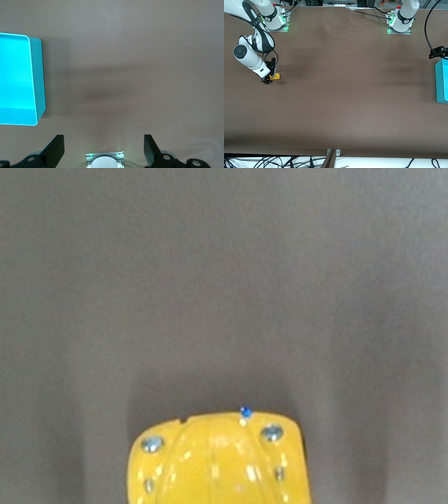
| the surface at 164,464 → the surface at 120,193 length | 77mm |
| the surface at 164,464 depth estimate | 153mm |
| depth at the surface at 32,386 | 184mm |
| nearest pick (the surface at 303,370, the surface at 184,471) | the surface at 184,471 |
